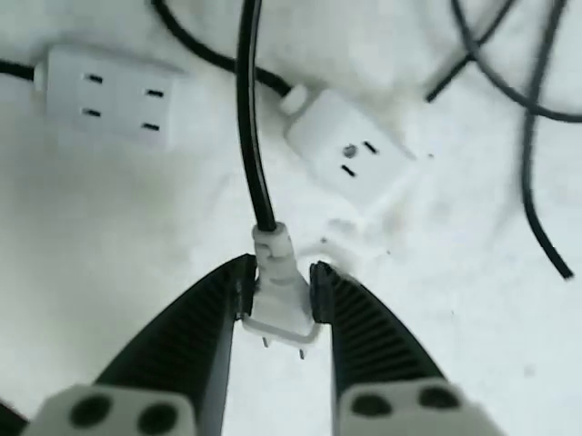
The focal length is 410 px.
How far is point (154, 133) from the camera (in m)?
0.146
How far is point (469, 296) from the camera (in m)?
0.199
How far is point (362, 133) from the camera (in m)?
0.151
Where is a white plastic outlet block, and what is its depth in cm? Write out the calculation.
Pixel: (102, 91)
Edges: (46, 79), (174, 109)
Size in the image = √((174 - 46)² + (109 - 79)²) = 131 px
Physical size ≈ 4.4 cm
Depth = focal length · physical size / size in the image = 410 · 4.4 / 131 = 13.8 cm
